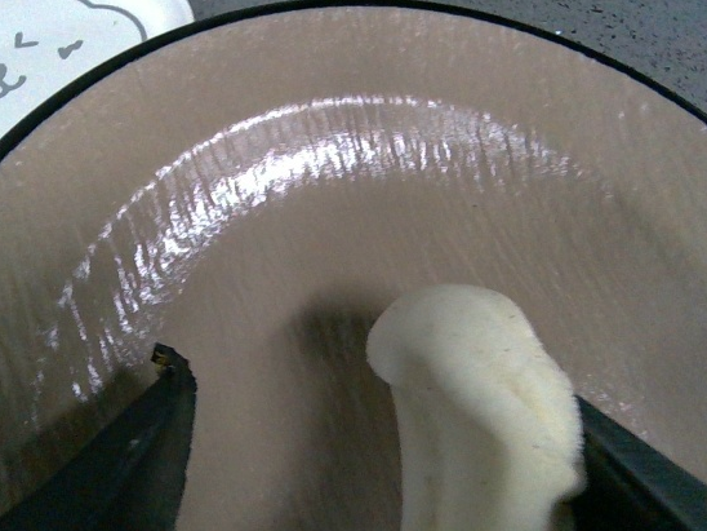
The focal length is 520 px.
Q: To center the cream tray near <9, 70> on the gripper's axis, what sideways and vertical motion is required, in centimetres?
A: 11.6 centimetres to the left / 4.0 centimetres up.
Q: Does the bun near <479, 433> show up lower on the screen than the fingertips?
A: Yes.
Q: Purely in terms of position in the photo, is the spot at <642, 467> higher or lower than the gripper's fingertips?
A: Lower.
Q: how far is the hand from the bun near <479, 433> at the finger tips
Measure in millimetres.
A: 31 millimetres.
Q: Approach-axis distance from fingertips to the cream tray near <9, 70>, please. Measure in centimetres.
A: 12.0 centimetres.
